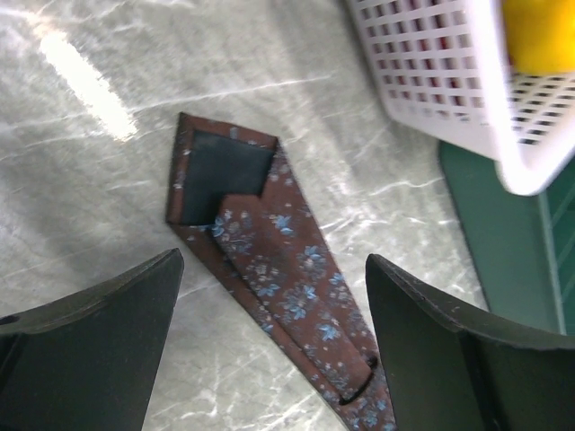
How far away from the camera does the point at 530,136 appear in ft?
0.685

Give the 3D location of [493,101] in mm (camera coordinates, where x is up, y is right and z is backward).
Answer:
(52, 92, -154)

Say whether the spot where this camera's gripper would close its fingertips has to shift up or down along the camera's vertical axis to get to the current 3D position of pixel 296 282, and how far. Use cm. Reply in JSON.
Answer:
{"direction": "down", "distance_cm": 2.5}

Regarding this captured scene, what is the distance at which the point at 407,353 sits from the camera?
99 mm

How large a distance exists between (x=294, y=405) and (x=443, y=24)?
0.268 meters

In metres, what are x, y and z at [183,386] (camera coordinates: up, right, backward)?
(-0.103, -0.063, -0.214)

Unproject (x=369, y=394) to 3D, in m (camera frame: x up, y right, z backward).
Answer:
(-0.151, 0.071, -0.298)

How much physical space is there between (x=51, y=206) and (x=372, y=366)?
10.60 inches

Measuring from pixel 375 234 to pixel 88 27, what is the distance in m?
0.228

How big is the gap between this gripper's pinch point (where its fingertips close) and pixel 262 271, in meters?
0.071

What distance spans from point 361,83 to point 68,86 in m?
0.177

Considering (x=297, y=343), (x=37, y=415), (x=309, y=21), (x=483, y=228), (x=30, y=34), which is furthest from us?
(x=483, y=228)

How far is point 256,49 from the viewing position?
196 millimetres

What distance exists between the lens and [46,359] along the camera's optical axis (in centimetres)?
6.7

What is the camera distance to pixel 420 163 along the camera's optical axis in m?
0.298

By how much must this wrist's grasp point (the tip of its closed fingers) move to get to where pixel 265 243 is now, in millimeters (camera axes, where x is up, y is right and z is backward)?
(2, -7, -65)

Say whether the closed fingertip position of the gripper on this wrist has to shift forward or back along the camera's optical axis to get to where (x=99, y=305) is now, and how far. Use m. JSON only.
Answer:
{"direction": "back", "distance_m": 0.063}

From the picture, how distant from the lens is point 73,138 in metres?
0.156

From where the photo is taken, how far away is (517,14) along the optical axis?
0.203 metres

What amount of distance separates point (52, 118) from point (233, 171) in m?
0.086

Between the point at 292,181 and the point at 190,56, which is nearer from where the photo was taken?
the point at 190,56

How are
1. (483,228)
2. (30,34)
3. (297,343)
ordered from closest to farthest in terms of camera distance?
(30,34) → (297,343) → (483,228)

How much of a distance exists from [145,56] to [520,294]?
15.45 inches

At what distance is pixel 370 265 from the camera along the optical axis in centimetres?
14.6

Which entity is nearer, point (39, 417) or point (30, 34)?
point (39, 417)

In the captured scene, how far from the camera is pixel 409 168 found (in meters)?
0.291

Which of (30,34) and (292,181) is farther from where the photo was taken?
(292,181)
